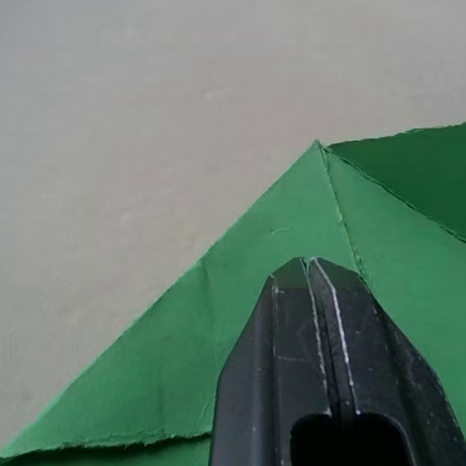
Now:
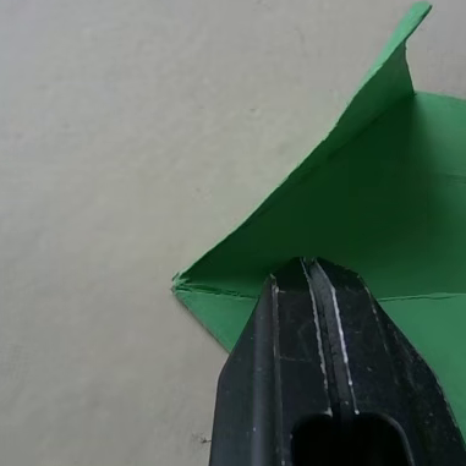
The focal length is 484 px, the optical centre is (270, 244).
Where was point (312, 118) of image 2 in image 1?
hidden
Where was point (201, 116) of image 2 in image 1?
hidden
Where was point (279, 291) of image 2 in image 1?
on the gripper
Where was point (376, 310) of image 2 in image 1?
on the gripper
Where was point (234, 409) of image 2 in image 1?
on the gripper
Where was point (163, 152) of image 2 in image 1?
hidden
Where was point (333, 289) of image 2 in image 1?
on the gripper
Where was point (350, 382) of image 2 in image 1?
on the gripper
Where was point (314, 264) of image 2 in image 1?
on the gripper
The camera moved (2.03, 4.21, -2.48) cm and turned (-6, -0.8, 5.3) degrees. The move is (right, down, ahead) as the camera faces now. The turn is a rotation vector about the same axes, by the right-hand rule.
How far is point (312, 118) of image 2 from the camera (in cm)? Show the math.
Match in image 1: hidden, so can't triangulate
Estimated depth: about 12.7 cm
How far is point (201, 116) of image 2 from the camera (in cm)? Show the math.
Match in image 1: hidden, so can't triangulate
Estimated depth: about 11.9 cm
